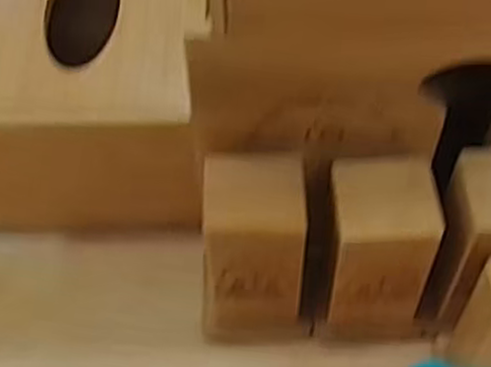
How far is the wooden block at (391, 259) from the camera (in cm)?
35.1
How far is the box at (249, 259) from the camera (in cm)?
35.4
